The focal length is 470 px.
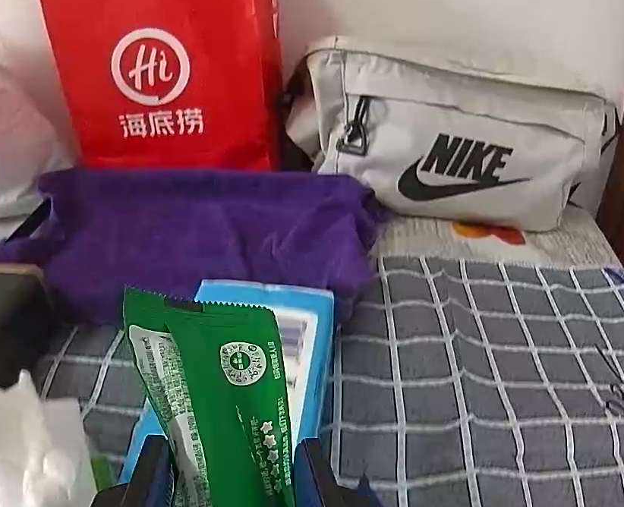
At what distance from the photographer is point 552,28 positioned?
50.0cm

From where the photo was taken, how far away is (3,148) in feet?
1.42

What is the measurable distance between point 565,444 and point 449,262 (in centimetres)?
20.4

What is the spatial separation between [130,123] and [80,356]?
0.27 m

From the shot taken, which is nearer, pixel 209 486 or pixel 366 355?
pixel 209 486

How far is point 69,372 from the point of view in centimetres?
30.7

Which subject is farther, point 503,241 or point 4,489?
point 503,241

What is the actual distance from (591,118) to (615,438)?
33.9 centimetres

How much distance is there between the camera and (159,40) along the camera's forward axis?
0.42 metres

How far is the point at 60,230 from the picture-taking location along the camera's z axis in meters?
0.43

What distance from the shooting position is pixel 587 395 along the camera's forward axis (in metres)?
0.30

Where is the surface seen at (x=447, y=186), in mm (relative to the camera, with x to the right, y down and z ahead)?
(139, -71, 464)

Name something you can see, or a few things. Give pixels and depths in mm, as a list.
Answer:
- green packet (225, 445): 102 mm
- bed (528, 391): 308 mm

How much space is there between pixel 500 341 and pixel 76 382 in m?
0.33

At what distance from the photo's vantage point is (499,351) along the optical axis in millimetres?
343

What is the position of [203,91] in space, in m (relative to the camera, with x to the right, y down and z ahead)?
(-0.104, -0.169, 0.452)

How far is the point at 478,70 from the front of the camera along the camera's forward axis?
442 millimetres

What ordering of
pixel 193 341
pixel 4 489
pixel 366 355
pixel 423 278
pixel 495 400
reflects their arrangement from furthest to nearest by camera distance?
pixel 423 278 → pixel 366 355 → pixel 495 400 → pixel 4 489 → pixel 193 341
